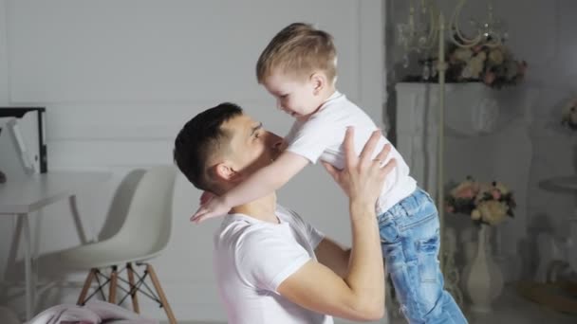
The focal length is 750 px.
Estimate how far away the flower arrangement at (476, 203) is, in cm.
383.4
